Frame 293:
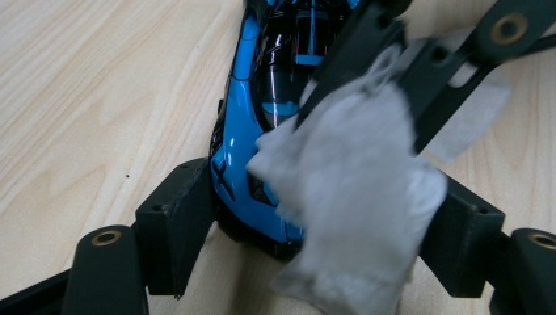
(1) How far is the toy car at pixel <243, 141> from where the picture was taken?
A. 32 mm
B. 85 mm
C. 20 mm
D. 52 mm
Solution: B. 85 mm
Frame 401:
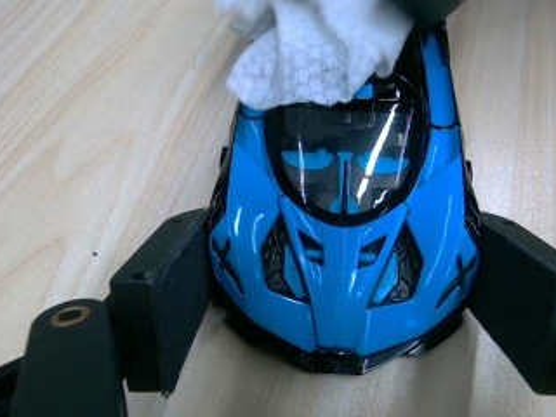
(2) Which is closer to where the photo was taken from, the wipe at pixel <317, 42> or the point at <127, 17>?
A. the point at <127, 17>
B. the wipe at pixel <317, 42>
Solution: B. the wipe at pixel <317, 42>
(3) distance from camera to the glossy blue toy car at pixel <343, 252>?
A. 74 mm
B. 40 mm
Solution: A. 74 mm
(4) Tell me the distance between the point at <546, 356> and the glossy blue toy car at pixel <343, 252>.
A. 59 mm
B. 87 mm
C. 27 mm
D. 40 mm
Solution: D. 40 mm
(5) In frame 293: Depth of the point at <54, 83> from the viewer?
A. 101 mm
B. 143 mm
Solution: B. 143 mm
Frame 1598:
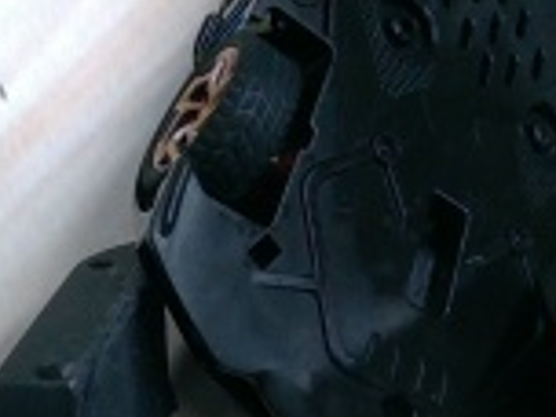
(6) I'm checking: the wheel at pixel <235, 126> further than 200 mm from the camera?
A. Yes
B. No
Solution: B. No
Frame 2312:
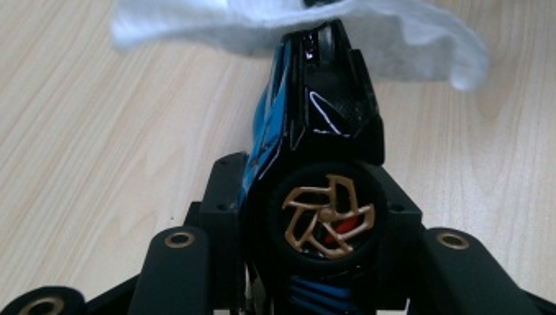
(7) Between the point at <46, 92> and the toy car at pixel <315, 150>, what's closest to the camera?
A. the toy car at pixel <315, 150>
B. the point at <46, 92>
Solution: A. the toy car at pixel <315, 150>
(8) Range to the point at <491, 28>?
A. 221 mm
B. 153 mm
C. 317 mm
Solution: A. 221 mm
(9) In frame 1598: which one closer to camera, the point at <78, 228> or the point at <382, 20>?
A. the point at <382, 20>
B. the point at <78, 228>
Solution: A. the point at <382, 20>
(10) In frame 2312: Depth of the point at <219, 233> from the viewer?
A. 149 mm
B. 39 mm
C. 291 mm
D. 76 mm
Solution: D. 76 mm
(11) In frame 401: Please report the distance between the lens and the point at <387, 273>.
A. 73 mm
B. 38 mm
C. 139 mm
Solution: A. 73 mm
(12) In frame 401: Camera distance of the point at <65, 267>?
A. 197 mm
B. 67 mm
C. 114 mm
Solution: C. 114 mm
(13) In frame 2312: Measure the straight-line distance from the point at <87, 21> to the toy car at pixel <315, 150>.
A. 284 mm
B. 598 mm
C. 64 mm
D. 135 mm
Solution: A. 284 mm
